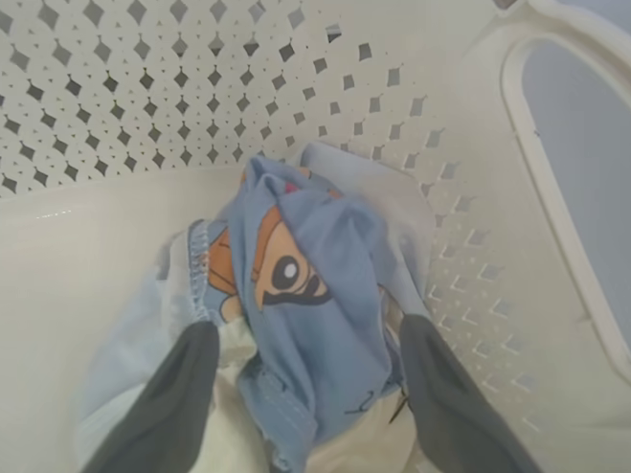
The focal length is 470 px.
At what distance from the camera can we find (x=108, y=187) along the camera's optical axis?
0.718ft

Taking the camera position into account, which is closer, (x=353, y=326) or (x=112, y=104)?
(x=353, y=326)

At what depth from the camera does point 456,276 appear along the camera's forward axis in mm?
181

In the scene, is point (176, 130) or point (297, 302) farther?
point (176, 130)

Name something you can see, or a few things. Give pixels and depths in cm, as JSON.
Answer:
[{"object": "clothes", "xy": [304, 285], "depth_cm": 14.2}]

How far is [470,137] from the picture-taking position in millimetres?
158

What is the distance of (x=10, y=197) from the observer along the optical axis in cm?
20.5

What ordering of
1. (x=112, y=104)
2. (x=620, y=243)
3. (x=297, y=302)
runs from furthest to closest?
(x=620, y=243) > (x=112, y=104) > (x=297, y=302)

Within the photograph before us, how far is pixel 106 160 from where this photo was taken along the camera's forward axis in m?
0.205

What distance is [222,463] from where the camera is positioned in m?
0.147

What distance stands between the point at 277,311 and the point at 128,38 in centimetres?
10.1

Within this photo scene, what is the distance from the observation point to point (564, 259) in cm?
13.6

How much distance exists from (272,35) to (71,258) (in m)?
0.136

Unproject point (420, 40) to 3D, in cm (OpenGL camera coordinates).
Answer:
(3.4, 6.2, -15.4)

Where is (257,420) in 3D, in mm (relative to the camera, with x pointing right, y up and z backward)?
(-19, -60, -148)

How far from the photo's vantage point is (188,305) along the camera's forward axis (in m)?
0.162

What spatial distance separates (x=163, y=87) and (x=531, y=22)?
4.92 inches

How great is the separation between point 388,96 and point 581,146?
0.664 ft
